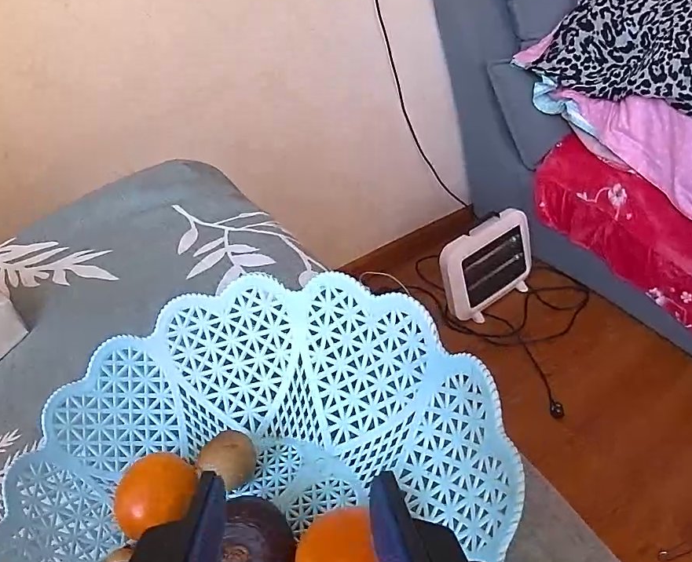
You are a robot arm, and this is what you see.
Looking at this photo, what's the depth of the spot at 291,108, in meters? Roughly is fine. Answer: 1.23
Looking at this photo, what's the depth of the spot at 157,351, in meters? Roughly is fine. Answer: 0.23
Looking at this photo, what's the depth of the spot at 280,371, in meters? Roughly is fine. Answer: 0.23
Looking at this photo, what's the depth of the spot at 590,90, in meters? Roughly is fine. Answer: 1.06
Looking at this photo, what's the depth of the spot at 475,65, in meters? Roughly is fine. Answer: 1.29
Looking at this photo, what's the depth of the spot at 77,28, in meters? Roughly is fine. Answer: 0.88
